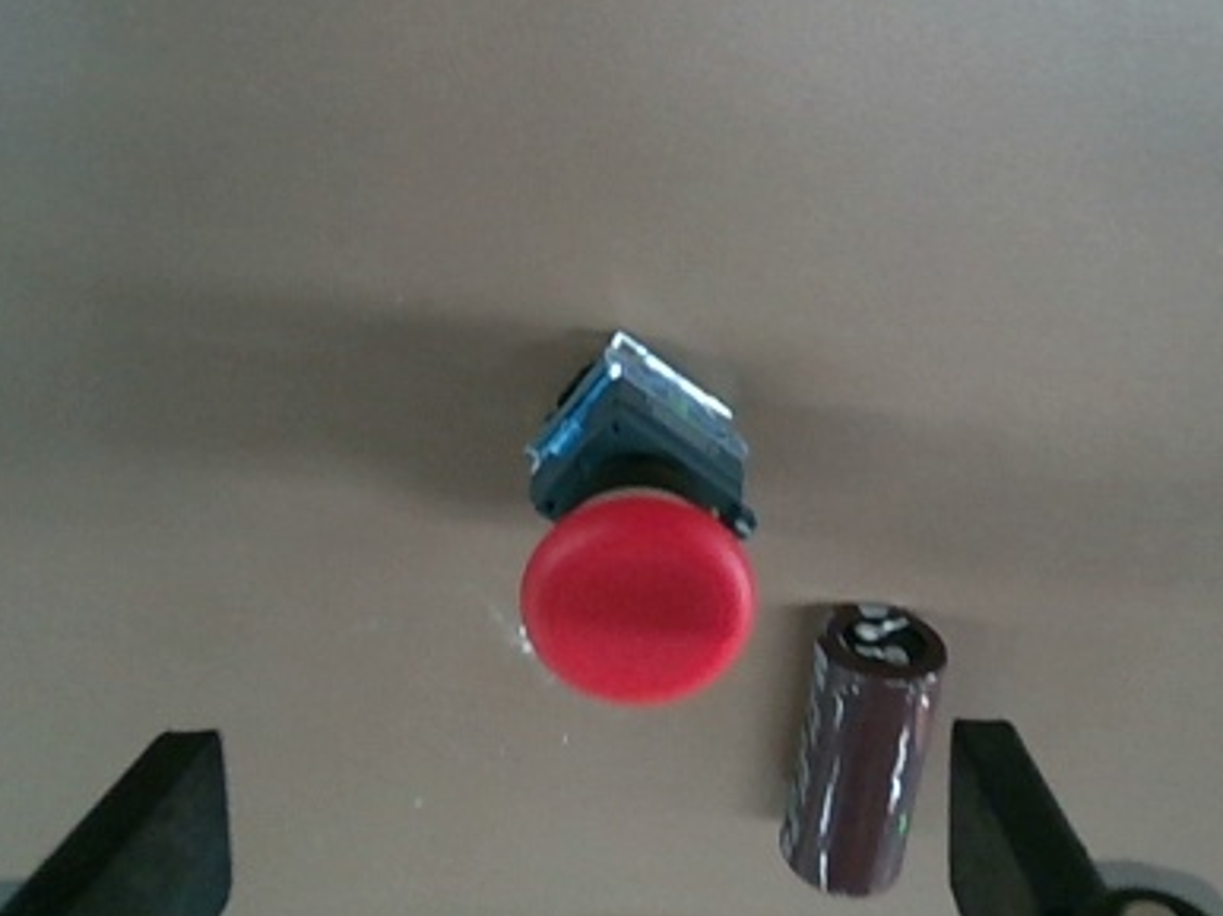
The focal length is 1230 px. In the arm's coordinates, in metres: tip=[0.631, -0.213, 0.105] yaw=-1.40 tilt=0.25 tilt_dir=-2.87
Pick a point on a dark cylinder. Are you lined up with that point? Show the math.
Dark cylinder: pixel (876, 670)
Where the gripper would land: (601, 611)
Offset right in the picture ≈ 0.056 m
Offset up in the picture ≈ -0.052 m
Picture right, in the arm's axes = (cos(yaw), sin(yaw)) = (cos(-1.40), sin(-1.40)) = (0.170, -0.985)
Picture up, in the arm's axes = (-sin(yaw), cos(yaw)) = (0.985, 0.170)
Move = offset right · picture right + offset up · picture up = 0.056 · (0.170, -0.985) + (-0.052) · (0.985, 0.170) = (-0.042, -0.064) m
Goal = tip + move = (0.631, -0.213) + (-0.042, -0.064) = (0.589, -0.277) m
Length of the move = √((-0.042)² + (-0.064)²) = 0.077 m
Lined up (within 0.02 m)? 0.077 ≥ 0.02, so no
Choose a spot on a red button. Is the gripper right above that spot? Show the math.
Red button: pixel (638, 591)
Where the gripper would land: (601, 611)
Offset right in the picture ≈ 0.007 m
Offset up in the picture ≈ 0.004 m
Picture right, in the arm's axes = (cos(yaw), sin(yaw)) = (cos(-1.40), sin(-1.40)) = (0.170, -0.985)
Picture up, in the arm's axes = (-sin(yaw), cos(yaw)) = (0.985, 0.170)
Move = offset right · picture right + offset up · picture up = 0.007 · (0.170, -0.985) + 0.004 · (0.985, 0.170) = (0.005, -0.006) m
Goal = tip + move = (0.631, -0.213) + (0.005, -0.006) = (0.636, -0.219) m
Length of the move = √(0.005² + (-0.006)²) = 0.008 m
Lined up (within 0.02 m)? 0.008 < 0.02, so yes
